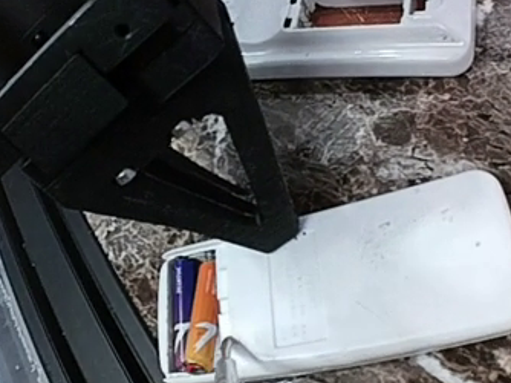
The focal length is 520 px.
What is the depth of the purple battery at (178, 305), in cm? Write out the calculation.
True size: about 3.4 cm
Opposite edges: (172, 349), (186, 260)
Size in the image = sqrt((186 - 172)^2 + (349 - 260)^2) = 90 px
Distance = focal length * true size / size in the image = 520 * 3.4 / 90 = 19.6 cm
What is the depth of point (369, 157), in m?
0.196
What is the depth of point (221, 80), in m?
0.132
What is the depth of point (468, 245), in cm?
14.7
